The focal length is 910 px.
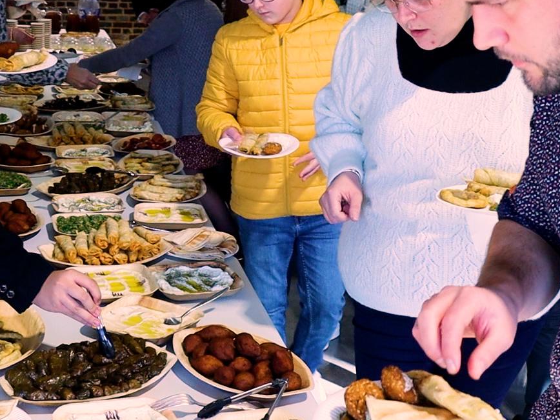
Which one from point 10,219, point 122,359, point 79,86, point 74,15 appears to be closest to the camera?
point 122,359

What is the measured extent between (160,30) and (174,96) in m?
0.32

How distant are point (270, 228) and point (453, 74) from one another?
3.86 feet

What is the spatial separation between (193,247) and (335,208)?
0.65 metres

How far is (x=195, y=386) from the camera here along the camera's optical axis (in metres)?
1.95

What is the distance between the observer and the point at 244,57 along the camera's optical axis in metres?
3.08

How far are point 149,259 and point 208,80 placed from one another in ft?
2.87

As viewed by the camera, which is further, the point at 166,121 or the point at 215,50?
the point at 166,121

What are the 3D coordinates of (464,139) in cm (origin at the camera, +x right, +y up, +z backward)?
(41, 16, -211)

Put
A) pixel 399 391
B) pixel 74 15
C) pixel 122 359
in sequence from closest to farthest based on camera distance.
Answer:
pixel 399 391
pixel 122 359
pixel 74 15

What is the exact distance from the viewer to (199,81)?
4.17 meters

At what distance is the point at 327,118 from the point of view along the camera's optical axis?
94.0 inches

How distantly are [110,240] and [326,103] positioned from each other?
0.78 metres

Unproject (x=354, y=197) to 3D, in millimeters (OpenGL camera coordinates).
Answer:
(173, 30, -2203)

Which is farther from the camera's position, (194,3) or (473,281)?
(194,3)

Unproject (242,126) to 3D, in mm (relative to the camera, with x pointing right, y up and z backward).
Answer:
(-133, 293, -3216)

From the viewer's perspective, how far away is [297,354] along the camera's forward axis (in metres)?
3.39

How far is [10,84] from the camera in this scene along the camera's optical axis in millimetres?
5107

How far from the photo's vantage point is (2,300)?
217 centimetres

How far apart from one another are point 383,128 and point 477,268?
38 cm

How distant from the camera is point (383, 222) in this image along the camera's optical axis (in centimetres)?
219

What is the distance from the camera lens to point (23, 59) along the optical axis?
153 inches

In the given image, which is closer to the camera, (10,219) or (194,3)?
(10,219)
